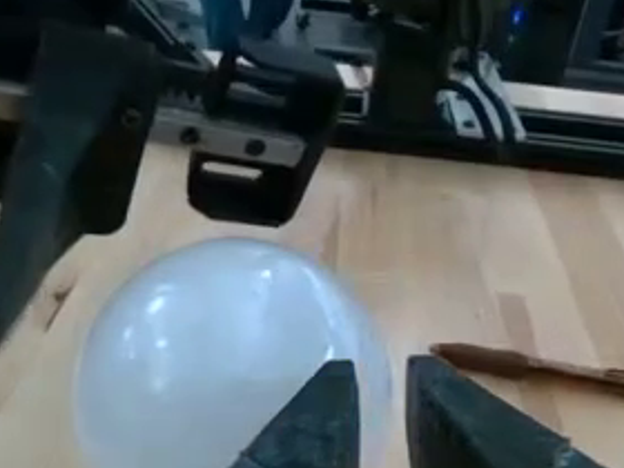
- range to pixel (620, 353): 35.1 cm
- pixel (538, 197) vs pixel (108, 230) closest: Pixel (108, 230)
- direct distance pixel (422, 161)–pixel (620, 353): 21.4 cm
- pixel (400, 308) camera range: 37.0 cm
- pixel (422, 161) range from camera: 52.0 cm
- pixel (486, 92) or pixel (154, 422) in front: Pixel (154, 422)
